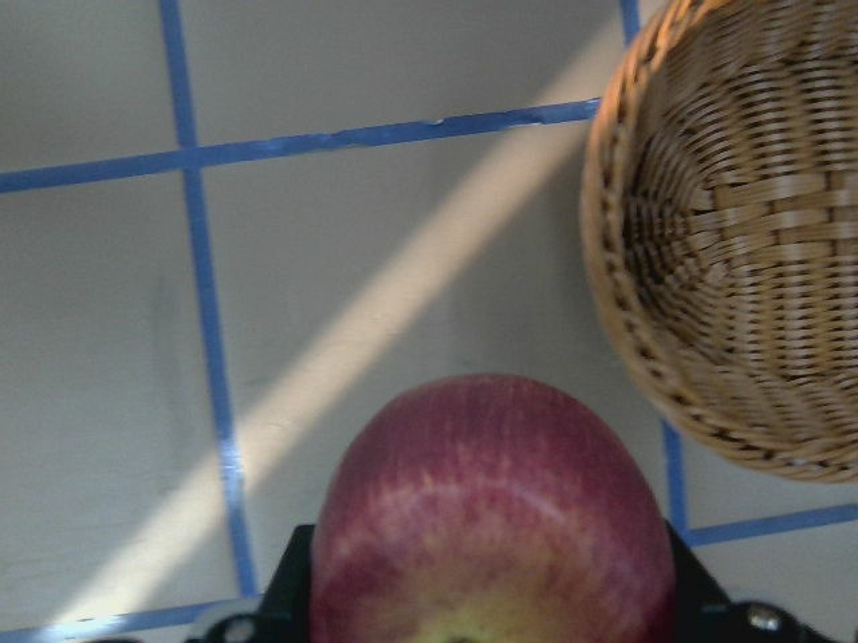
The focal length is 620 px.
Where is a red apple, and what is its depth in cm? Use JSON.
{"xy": [489, 516], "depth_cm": 10.7}
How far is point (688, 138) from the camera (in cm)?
32.6
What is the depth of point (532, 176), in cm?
32.6
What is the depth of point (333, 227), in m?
0.322
